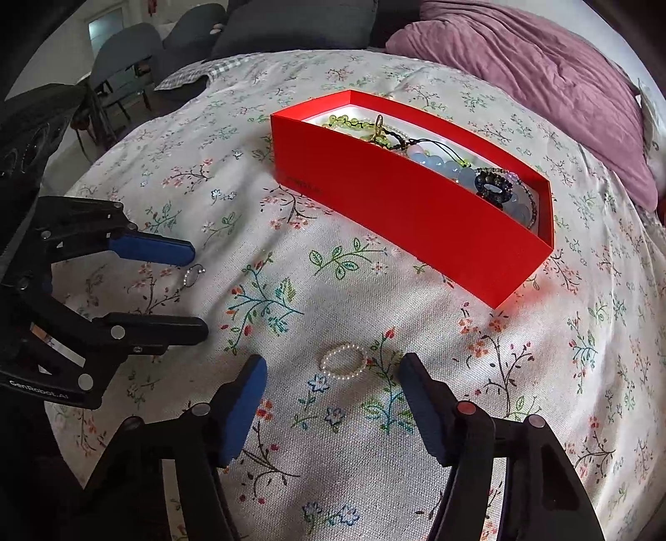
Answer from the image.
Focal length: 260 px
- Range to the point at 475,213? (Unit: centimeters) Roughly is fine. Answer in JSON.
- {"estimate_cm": 10}
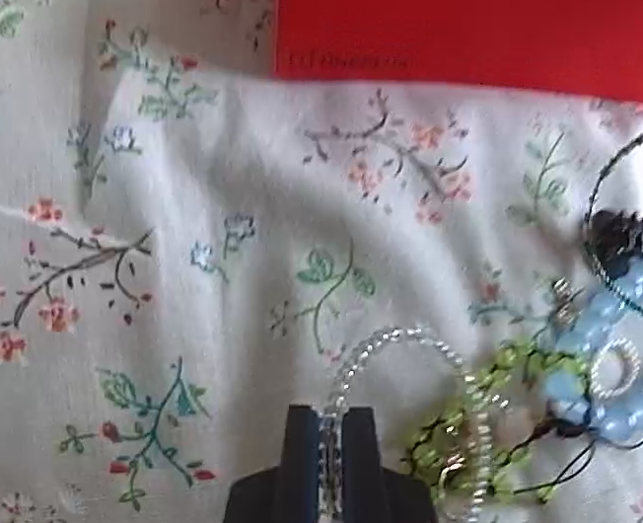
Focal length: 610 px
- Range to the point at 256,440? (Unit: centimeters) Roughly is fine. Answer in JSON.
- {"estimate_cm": 16}
